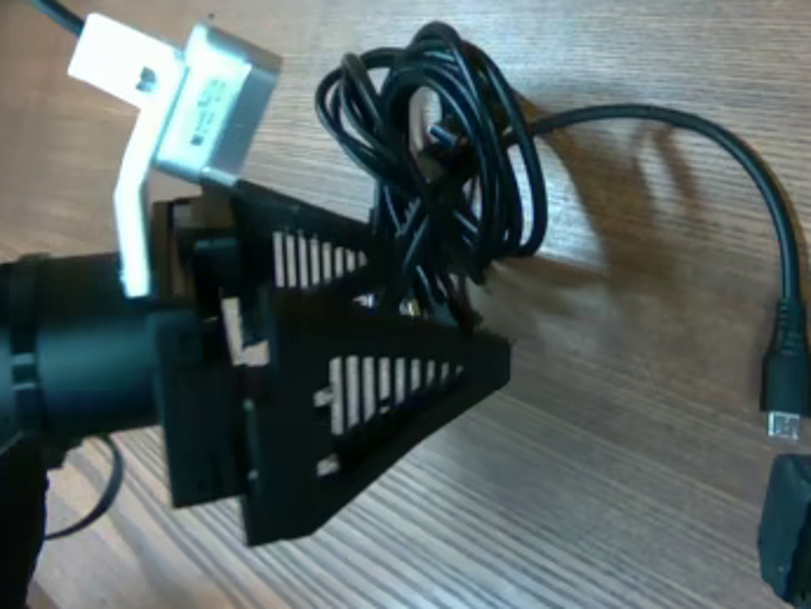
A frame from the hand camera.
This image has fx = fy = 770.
How far to go forward till I'm level with the plug seen at (786, 363)? 13.0 cm
Which way is the plug seen at (786, 363) from the fingertips, left or right, and how far? right by 11.8 cm
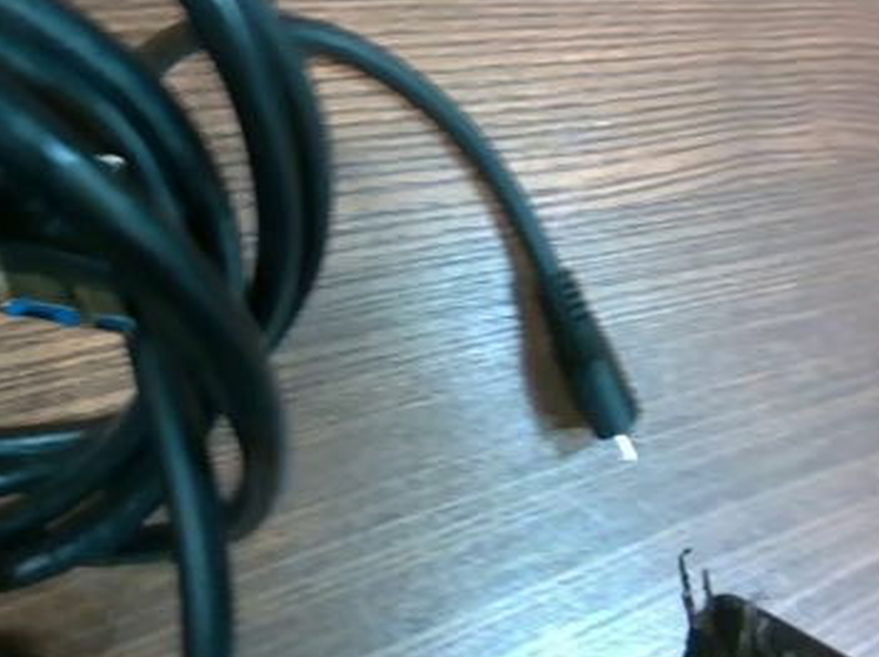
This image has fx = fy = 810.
How far to go forward till I'm level with the plug seen at (586, 357)? 9.2 cm
Which way is the plug seen at (586, 357) from the fingertips, left or right, and how far? right by 6.0 cm
